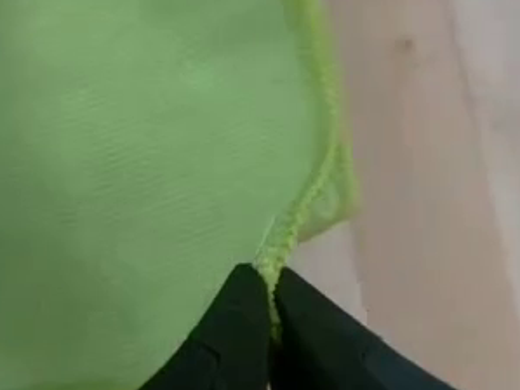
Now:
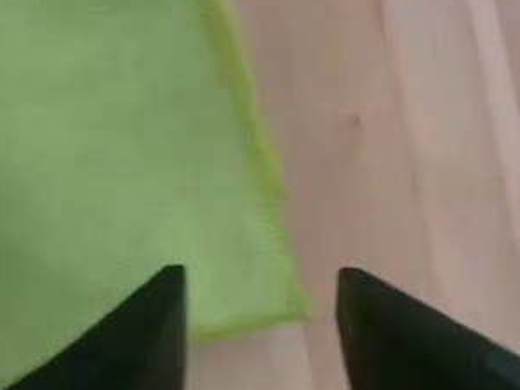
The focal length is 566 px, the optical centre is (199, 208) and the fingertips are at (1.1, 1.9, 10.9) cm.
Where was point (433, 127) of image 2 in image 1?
[490, 53]
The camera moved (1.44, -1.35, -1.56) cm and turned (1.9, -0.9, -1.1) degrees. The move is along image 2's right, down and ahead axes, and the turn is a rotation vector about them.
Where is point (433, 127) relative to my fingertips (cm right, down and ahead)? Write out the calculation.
Match in image 1: (490, 53)
Lens distortion: small
Corrected for the turn = (490, 53) rotated by (-1.9, 0.9, 1.1) degrees = (502, 77)
Disparity in x = 502 − 433 = 69 px
Pixels from centre = 502 − 199 = 303 px
Depth = (focal length × move right − pixels from centre × move ahead) ÷ disparity = (566 × 1.44 − 303 × (-1.56)) ÷ 69 = (815.04 − (-472.68)) ÷ 69 = 1287.72 ÷ 69 = 18.7 cm
Right of the camera = (x − centre x) × depth ÷ focal length = (433 − 199) × 18.7 ÷ 566 = 7.7 cm
Down from the camera = (y − centre y) × depth ÷ focal length = (127 − 208) × 18.7 ÷ 566 = -2.7 cm
From the fingertips = (right, down, depth) − fingertips = (7.7, -2.7, 18.7) − (1.1, 1.9, 10.9) = (6.6, -4.6, 7.8) cm
Would closing now pinch that exact spot? no
